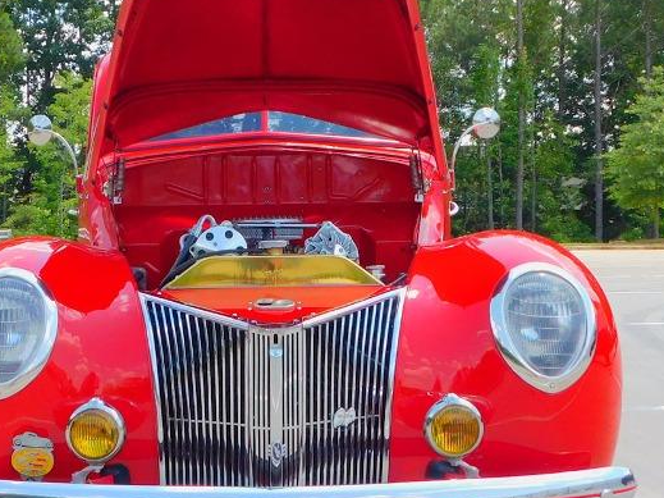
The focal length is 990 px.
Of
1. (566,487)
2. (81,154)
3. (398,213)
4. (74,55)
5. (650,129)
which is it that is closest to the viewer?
(566,487)

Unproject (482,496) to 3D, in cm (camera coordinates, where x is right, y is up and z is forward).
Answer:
(38, -63, 262)

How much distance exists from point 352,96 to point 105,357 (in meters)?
2.56

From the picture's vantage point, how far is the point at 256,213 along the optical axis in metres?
4.78

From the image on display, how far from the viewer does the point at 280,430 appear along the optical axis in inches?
112

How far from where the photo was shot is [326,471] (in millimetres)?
2885

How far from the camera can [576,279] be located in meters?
3.17

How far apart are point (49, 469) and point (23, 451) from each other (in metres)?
0.09

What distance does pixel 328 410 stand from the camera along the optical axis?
290cm

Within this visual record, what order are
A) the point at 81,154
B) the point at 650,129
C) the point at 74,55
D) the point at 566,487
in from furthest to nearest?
the point at 74,55
the point at 650,129
the point at 81,154
the point at 566,487

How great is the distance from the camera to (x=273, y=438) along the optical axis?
2840mm

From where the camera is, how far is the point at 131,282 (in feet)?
10.5

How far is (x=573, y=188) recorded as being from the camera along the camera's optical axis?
51983 millimetres

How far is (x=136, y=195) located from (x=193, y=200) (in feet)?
0.94

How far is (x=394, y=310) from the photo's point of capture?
3.05 metres

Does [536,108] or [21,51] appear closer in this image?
[21,51]

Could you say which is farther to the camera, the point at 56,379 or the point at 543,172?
the point at 543,172

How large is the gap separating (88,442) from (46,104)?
46144mm

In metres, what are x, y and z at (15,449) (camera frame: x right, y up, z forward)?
(-0.90, -0.57, 2.81)

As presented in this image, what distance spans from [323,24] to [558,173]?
4802cm

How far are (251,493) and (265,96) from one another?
2.82m

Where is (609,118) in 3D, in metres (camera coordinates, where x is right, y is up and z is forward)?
(14.32, 6.81, 52.55)

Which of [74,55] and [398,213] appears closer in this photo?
[398,213]
